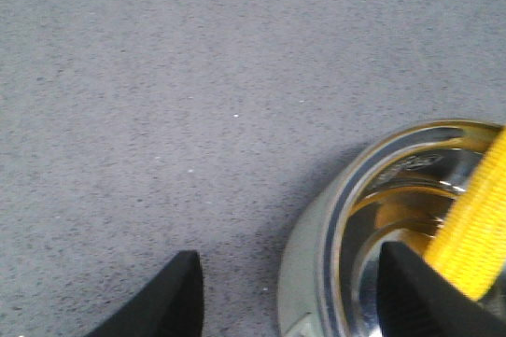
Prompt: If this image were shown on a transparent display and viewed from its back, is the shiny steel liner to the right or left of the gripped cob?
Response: right

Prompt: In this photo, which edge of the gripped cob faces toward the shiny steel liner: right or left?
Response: left

